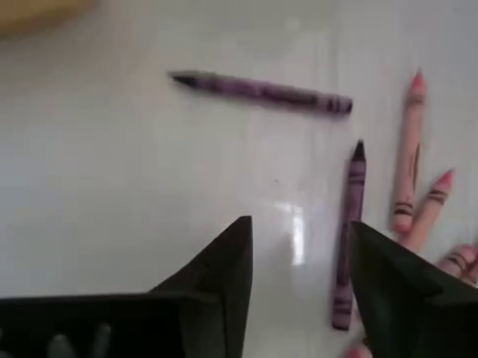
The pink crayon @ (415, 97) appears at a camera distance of eighteen centimetres.
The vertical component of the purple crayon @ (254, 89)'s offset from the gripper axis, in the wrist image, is four centimetres up.
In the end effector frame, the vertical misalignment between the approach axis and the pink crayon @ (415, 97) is four centimetres up.
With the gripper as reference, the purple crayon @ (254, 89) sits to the left.
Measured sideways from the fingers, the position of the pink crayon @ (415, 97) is seven centimetres right.
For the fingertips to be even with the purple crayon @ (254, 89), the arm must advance seven centimetres.
